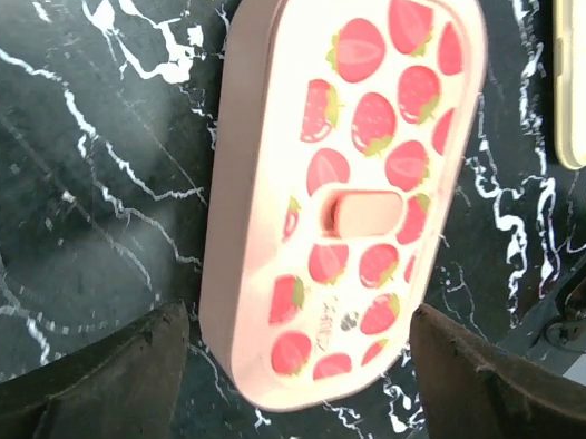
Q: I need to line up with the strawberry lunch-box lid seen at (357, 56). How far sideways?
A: 2.1 cm to the right, more or less.
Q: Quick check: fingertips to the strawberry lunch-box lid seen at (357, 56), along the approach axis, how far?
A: It's 7.7 cm.
